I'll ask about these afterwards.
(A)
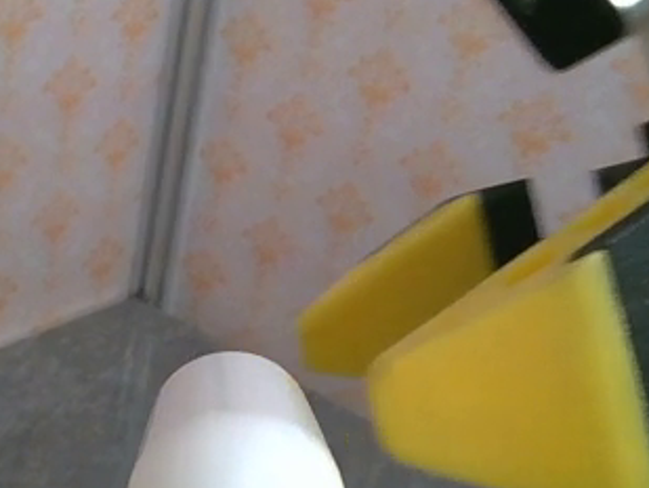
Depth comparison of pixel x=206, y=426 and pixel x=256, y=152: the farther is pixel x=256, y=152.
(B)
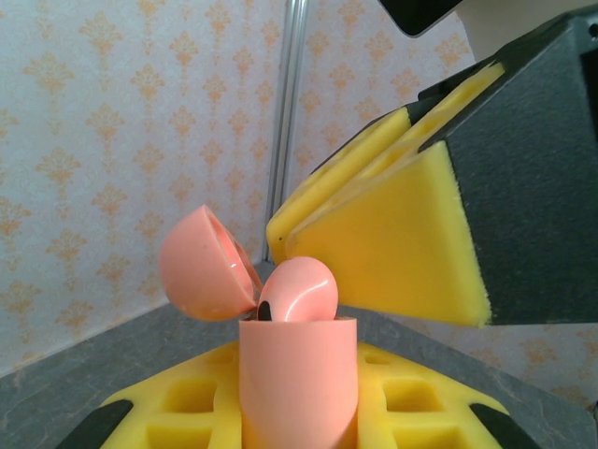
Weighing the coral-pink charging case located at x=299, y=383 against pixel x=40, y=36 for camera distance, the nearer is the coral-pink charging case located at x=299, y=383.
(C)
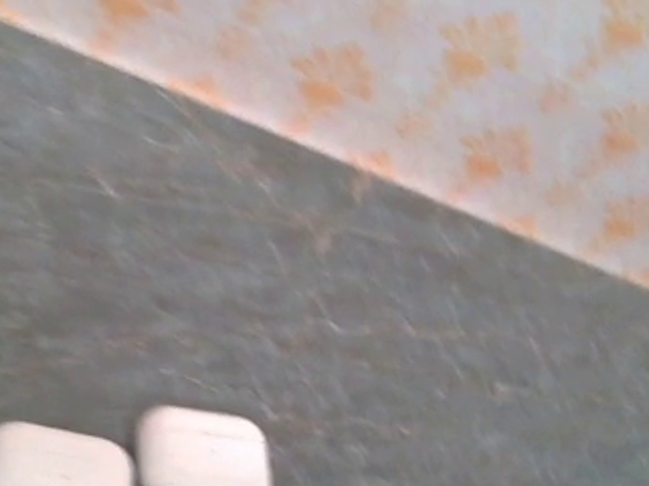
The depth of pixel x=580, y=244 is 0.687 m.
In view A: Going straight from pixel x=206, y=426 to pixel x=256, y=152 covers 0.742 m.
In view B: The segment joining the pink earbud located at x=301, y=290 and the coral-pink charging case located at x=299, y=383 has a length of 0.015 m.
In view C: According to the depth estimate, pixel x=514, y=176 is 0.621 m from the camera.
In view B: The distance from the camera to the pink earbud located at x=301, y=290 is 0.063 m.
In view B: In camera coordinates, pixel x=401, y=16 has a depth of 0.130 m.
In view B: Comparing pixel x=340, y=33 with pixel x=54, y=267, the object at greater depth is pixel x=340, y=33.
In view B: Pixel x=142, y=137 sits 0.611 m from the camera.
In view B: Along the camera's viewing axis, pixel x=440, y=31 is 0.648 m out.
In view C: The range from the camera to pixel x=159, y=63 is 0.506 m.
